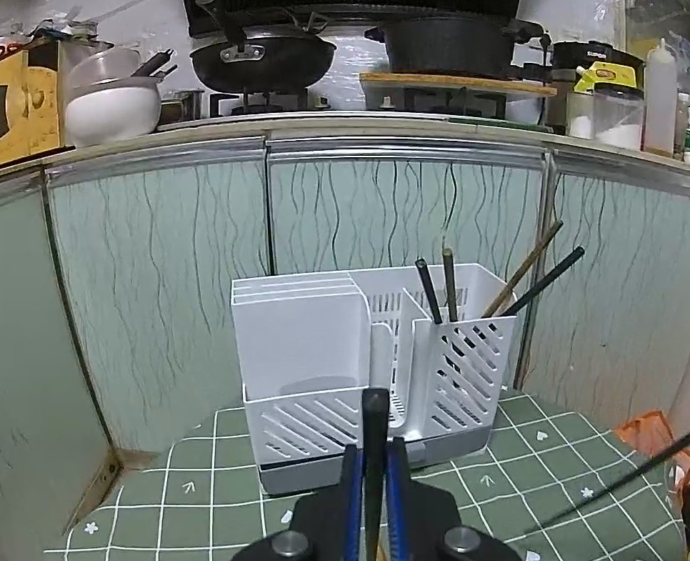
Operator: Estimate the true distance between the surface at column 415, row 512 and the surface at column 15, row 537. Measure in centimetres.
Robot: It comes to 83.7 centimetres.
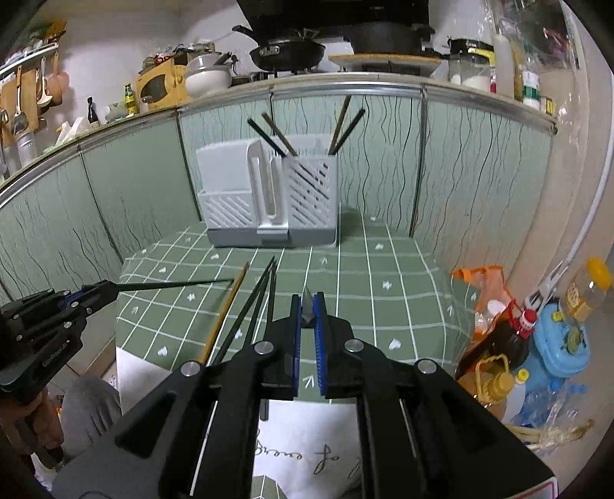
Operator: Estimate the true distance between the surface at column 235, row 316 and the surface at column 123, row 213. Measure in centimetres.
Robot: It comes to 68.9 centimetres.
